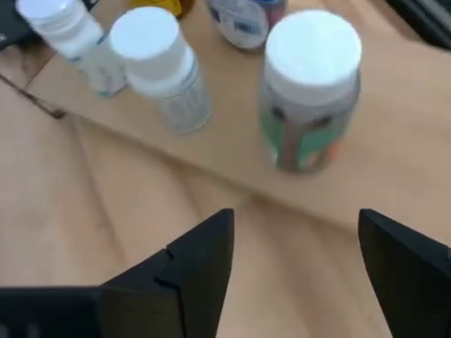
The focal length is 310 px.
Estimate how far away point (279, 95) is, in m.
0.17
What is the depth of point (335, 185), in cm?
25.3
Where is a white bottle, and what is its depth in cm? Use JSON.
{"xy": [54, 11], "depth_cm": 21.6}
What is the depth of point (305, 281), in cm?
26.9
